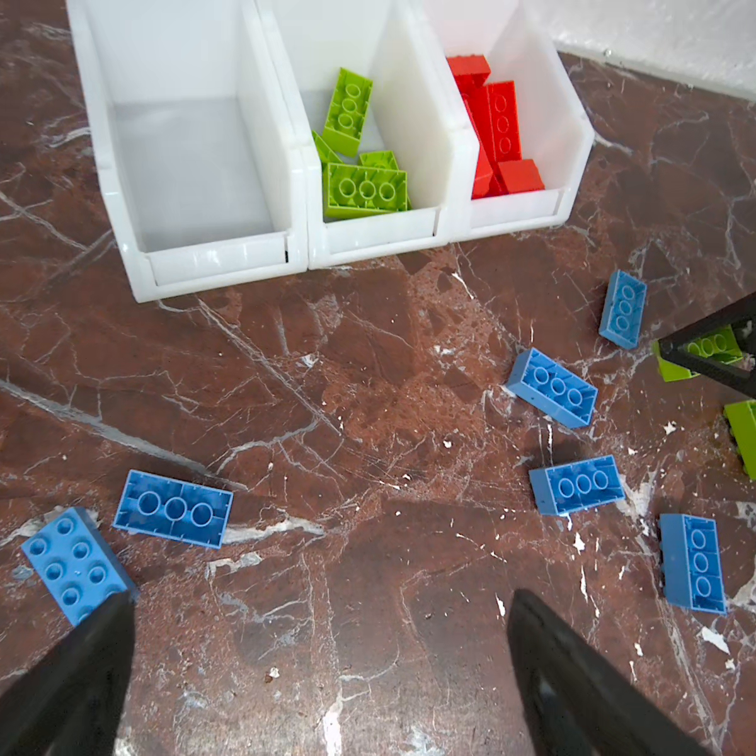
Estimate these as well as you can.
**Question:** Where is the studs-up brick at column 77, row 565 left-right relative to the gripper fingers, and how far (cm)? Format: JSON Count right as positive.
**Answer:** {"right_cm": -13.8}

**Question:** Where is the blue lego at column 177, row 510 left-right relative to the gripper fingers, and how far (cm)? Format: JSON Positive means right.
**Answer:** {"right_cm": -8.7}

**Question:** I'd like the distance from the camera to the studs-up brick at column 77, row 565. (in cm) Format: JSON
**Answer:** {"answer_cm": 24.4}

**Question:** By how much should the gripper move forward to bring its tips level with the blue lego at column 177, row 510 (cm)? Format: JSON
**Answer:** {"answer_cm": 14.3}

